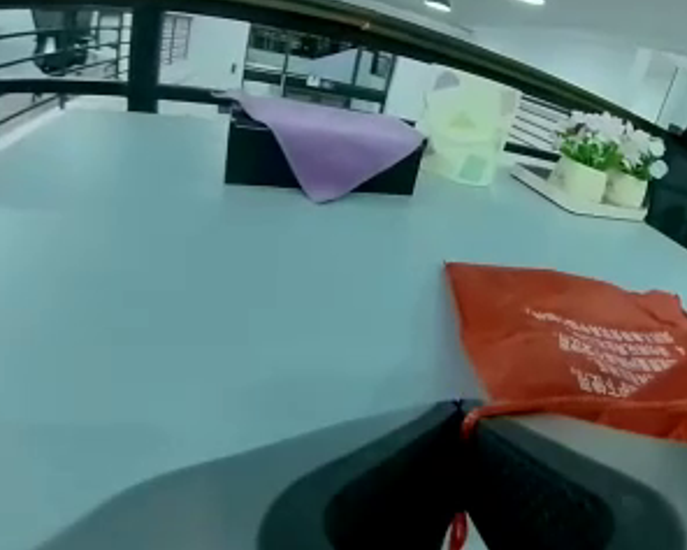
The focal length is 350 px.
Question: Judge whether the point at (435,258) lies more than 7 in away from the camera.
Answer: Yes.

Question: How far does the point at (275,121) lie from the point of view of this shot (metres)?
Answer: 0.386

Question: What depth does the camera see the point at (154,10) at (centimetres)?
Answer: 56.7

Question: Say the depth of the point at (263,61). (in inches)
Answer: 220.9

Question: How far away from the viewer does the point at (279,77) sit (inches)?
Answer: 225.0

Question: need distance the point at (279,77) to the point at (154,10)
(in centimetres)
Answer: 595.7

